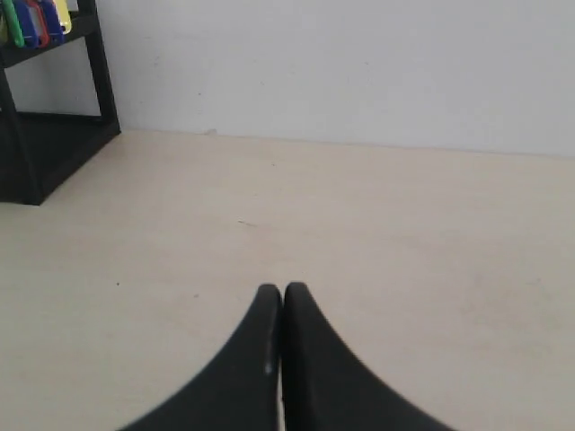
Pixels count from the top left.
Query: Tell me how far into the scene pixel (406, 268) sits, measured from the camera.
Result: The range from the camera to pixel (406, 268) is 0.426m.
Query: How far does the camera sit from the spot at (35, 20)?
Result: In this image, the depth of the spot at (35, 20) is roughly 0.456m.
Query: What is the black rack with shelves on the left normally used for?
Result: It is normally used for holding or storing things.
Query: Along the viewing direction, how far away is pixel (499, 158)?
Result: By my estimate, pixel (499, 158) is 0.632m from the camera.
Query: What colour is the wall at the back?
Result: White
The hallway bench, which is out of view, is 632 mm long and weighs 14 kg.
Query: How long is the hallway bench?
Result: The hallway bench is 632 mm long.
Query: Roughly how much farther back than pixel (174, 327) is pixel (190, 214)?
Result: Along the viewing axis, pixel (190, 214) lies beyond pixel (174, 327) by 0.147m.
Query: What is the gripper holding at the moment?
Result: The gripper isn't holding anything.
